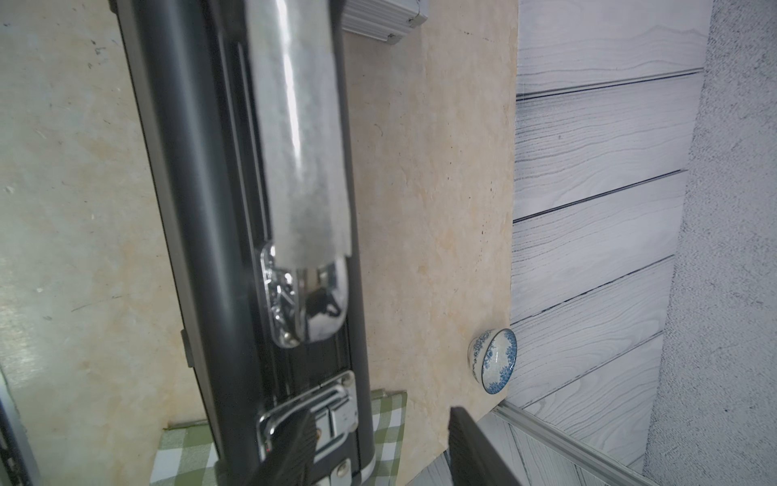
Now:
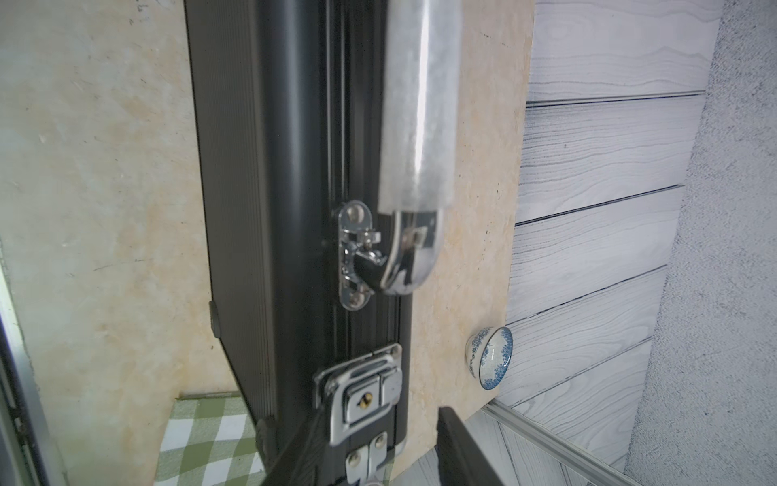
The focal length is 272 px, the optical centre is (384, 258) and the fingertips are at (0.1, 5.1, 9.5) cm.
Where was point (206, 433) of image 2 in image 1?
[197, 461]
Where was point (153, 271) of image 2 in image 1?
[132, 306]
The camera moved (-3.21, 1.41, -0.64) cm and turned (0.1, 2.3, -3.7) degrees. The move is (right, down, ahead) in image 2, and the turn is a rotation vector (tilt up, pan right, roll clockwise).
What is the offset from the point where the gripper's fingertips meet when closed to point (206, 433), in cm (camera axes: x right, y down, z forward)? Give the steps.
In image 1: (197, 461)
Lens distortion: small
Corrected for the turn = (197, 461) rotated by (-0.1, -2.3, 3.7) degrees = (167, 455)
Shift in x = 167 − 206 = -39 px
Pixels from centre = 167 − 384 = -217 px
Depth = (focal length × move right − pixels from centre × move ahead) ÷ shift = (272 × (-3.21) − (-217) × (-0.64)) ÷ (-39) = (-873.12 − 138.88) ÷ (-39) = -1012 ÷ (-39) = 25.9 cm
Right of the camera ≈ -17.0 cm
Down from the camera ≈ 15.5 cm
Offset = (right, down, depth) − fingertips = (-17.0, 15.5, 25.9) − (0.1, 5.1, 9.5) = (-17.1, 10.4, 16.4) cm
Is that point where the fingertips would close? no
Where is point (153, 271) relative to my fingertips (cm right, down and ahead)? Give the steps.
In image 1: (132, 306)
Lens distortion: small
Corrected for the turn = (132, 306) rotated by (-0.1, -2.3, 3.7) degrees = (108, 291)
Shift in x = 108 − 153 = -45 px
Pixels from centre = 108 − 384 = -276 px
Depth = (focal length × move right − pixels from centre × move ahead) ÷ shift = (272 × (-3.21) − (-276) × (-0.64)) ÷ (-45) = (-873.12 − 176.64) ÷ (-45) = -1049.76 ÷ (-45) = 23.3 cm
Right of the camera ≈ -19.9 cm
Down from the camera ≈ 1.0 cm
Offset = (right, down, depth) − fingertips = (-19.9, 1.0, 23.3) − (0.1, 5.1, 9.5) = (-20.0, -4.1, 13.8) cm
Is that point where the fingertips would close? no
